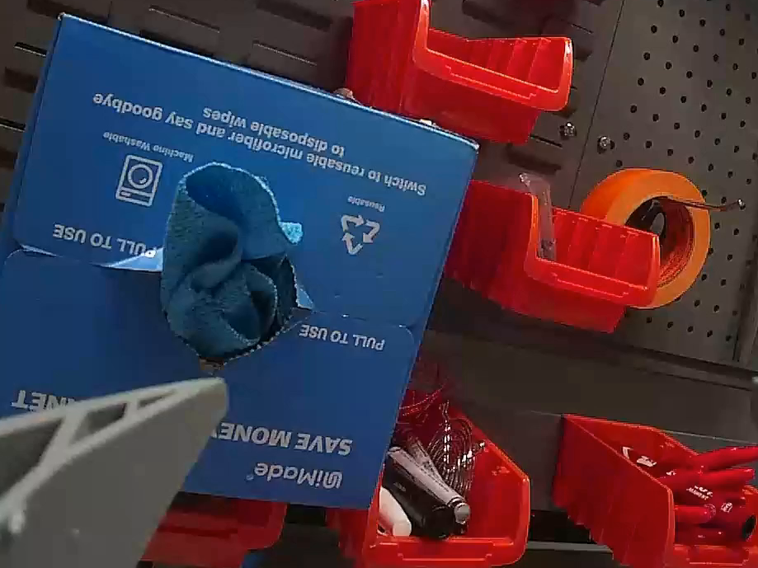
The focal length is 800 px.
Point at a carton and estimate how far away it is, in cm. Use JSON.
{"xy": [256, 108], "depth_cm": 32.4}
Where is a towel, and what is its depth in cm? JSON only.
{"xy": [225, 269], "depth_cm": 30.3}
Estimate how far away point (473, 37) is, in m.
0.637
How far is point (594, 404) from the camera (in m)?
0.711
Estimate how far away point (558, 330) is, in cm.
69.1
